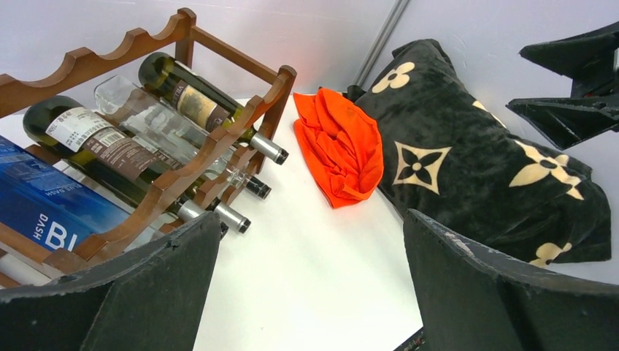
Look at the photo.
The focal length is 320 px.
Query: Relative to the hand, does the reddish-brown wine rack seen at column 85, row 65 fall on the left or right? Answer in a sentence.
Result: To center on the reddish-brown wine rack seen at column 85, row 65, the arm must translate left.
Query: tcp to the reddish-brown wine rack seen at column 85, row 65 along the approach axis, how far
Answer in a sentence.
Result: The approach-axis offset between the TCP and the reddish-brown wine rack seen at column 85, row 65 is 28.7 centimeters.
